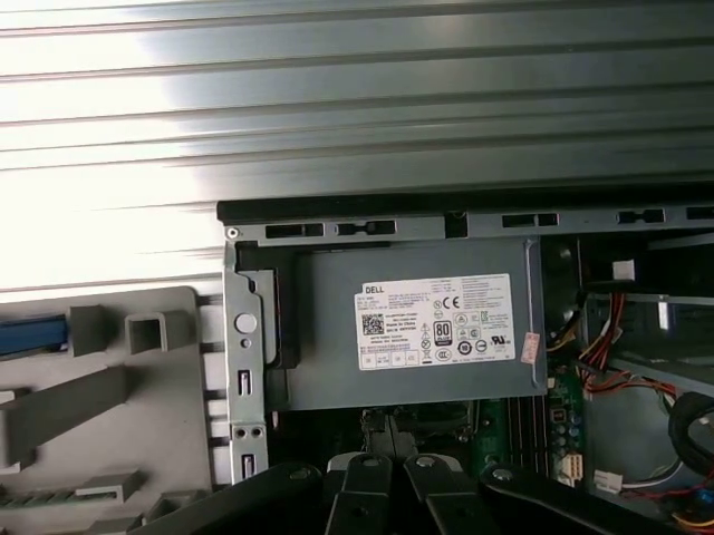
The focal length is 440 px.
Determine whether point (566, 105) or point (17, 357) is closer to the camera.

point (17, 357)

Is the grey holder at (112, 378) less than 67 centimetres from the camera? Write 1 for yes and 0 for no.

1

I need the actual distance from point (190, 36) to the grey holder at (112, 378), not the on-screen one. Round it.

about 29 centimetres

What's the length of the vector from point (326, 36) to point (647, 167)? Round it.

about 30 centimetres

